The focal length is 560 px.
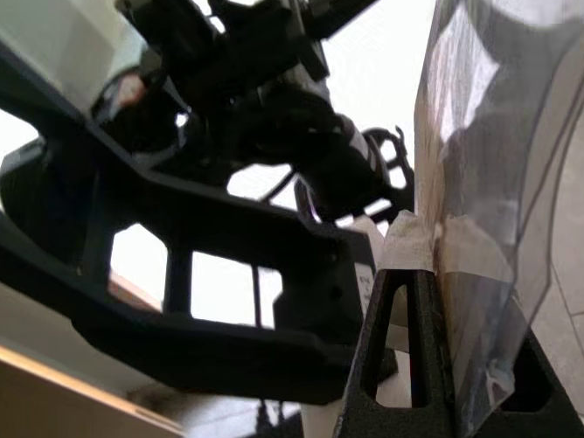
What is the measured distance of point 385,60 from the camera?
2133mm

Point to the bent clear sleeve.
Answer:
(506, 72)

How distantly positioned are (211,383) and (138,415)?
1.372 m

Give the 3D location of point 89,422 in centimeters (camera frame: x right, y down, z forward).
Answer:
(-48.0, 49.3, 143.5)

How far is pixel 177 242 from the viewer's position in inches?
11.27

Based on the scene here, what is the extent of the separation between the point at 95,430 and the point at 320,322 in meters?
1.367

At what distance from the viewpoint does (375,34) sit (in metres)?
2.243

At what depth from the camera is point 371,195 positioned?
0.627 m

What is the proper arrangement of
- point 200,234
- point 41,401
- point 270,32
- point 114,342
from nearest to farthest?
point 114,342
point 200,234
point 270,32
point 41,401

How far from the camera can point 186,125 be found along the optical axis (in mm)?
562

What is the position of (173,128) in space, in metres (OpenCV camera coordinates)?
(-0.107, -0.084, 0.563)

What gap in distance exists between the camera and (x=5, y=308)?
1343mm

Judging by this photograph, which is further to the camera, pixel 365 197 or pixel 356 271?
pixel 365 197

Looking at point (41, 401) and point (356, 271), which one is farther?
point (41, 401)

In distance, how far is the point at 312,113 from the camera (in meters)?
0.549

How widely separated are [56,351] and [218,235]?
1308 mm

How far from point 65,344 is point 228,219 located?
1.298 m

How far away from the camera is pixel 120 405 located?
1.472 metres
